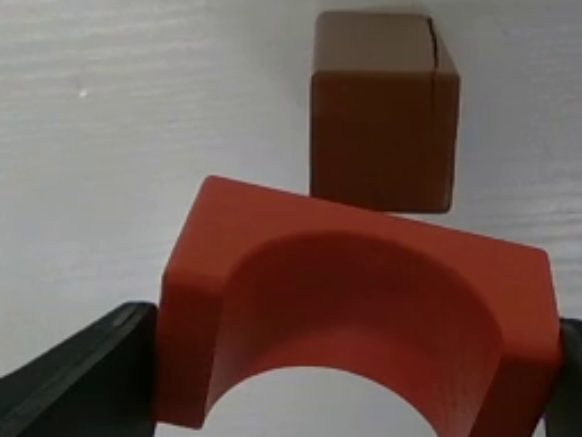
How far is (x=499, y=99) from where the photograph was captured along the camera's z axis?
0.233 metres

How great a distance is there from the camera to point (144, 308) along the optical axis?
0.148 metres

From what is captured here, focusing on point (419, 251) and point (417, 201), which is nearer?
point (419, 251)

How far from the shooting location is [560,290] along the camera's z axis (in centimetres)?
25.5

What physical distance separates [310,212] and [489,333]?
35mm

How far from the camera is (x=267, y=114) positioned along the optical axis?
23.8cm

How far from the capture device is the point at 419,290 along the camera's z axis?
0.145 metres

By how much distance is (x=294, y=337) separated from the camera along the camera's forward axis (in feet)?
0.505

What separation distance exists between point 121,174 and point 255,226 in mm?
116

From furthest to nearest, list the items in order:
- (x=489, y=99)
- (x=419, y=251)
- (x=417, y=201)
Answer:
(x=489, y=99) → (x=417, y=201) → (x=419, y=251)

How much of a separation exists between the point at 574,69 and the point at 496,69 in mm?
20

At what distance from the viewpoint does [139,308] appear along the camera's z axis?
0.484 ft

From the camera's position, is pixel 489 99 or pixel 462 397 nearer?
pixel 462 397

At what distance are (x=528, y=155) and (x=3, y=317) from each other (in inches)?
6.17

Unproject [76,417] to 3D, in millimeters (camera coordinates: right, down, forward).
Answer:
(-26, 24, 112)

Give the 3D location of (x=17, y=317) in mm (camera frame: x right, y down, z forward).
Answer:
(-78, 29, 267)

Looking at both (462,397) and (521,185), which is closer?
(462,397)

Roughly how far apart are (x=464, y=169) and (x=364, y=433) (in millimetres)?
92

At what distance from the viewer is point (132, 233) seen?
0.254 meters

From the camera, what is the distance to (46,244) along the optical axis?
0.257m

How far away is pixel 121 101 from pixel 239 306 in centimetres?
11.7

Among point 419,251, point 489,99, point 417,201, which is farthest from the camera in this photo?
point 489,99

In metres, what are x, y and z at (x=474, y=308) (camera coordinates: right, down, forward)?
(0.029, 0.014, 0.137)
